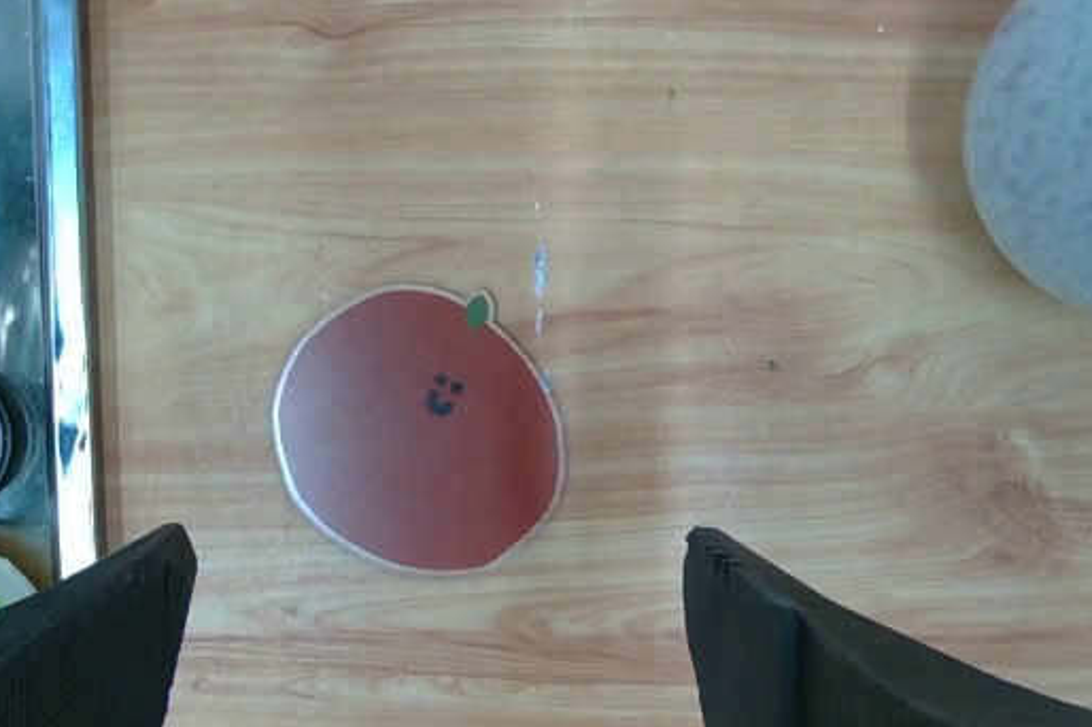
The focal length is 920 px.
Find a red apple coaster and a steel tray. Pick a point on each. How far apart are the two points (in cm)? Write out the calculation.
Red apple coaster: at (419, 428), depth ≈ 27.0 cm
Steel tray: at (20, 249), depth ≈ 27.6 cm
Difference in the image plane ≈ 13.3 cm
Depth difference = 27.6 − 27.0 = 0.6 cm
Distance = √(difference in the image plane² + depth difference²) = √(13.3² + 0.6²) = 13.3 cm
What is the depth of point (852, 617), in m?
0.102
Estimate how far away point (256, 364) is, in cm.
27.4
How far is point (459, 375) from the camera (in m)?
0.268
